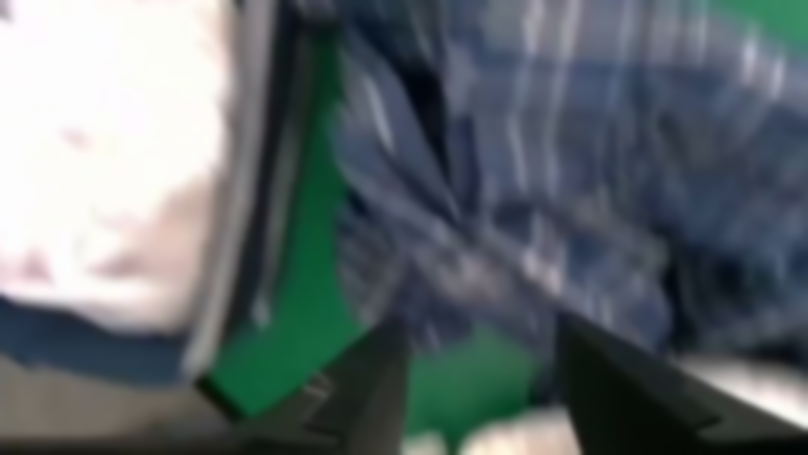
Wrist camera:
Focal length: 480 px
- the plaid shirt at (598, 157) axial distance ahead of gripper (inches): 6.7
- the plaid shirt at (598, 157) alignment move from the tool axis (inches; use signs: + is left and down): (-2.8, -0.6)
